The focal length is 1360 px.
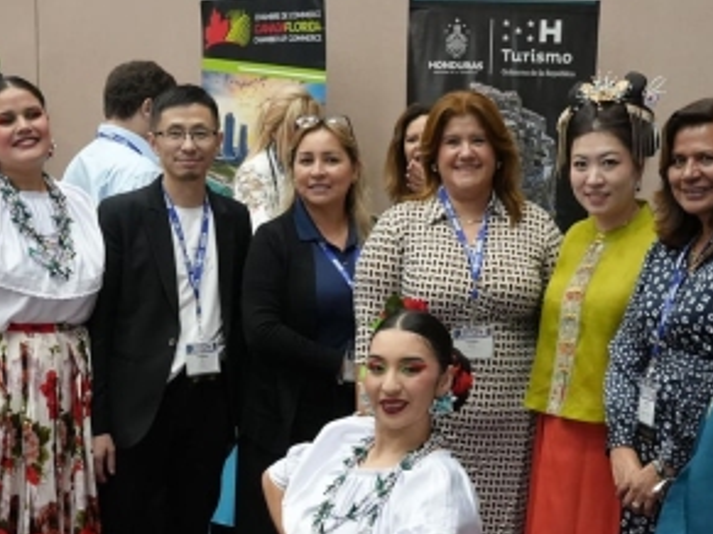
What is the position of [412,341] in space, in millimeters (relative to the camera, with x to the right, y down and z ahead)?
(105, 141, 2536)

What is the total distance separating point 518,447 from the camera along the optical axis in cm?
346

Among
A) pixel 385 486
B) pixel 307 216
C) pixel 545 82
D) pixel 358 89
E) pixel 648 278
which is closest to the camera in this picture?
pixel 385 486

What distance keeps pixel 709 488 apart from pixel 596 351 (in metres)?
0.69

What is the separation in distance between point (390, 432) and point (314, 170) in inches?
51.1

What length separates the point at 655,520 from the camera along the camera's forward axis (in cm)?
302

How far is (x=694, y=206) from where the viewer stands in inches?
119

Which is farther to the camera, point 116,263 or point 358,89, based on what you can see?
point 358,89

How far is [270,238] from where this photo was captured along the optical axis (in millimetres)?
3710

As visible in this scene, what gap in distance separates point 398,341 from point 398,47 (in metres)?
3.17

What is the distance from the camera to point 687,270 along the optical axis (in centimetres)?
304

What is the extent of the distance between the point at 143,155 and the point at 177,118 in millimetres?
1404

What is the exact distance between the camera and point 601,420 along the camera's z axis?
323 cm

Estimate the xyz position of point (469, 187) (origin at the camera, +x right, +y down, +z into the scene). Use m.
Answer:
(0.29, -0.20, 3.51)

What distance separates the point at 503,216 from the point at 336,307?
52 centimetres

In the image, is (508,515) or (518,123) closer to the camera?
(508,515)

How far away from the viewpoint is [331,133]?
12.3ft

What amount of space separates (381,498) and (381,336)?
12.0 inches

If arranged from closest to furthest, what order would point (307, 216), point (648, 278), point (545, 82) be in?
point (648, 278) < point (307, 216) < point (545, 82)

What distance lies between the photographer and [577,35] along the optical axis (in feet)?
15.0

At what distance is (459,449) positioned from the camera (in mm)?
3437

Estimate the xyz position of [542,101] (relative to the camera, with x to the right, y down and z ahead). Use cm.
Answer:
(63, -55, 464)

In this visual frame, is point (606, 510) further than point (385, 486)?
Yes
